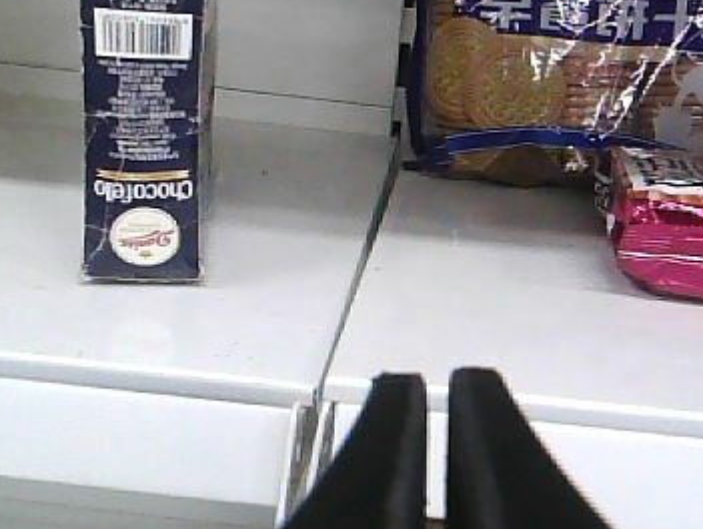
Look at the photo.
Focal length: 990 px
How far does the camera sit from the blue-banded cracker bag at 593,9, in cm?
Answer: Roughly 48.7 cm from the viewpoint.
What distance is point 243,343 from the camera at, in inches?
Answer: It's about 13.0 in away.
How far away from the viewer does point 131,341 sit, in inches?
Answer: It's 12.8 in away.
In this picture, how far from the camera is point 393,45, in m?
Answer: Roughly 0.599 m.
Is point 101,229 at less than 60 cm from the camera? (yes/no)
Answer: yes
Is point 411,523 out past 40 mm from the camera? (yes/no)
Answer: yes
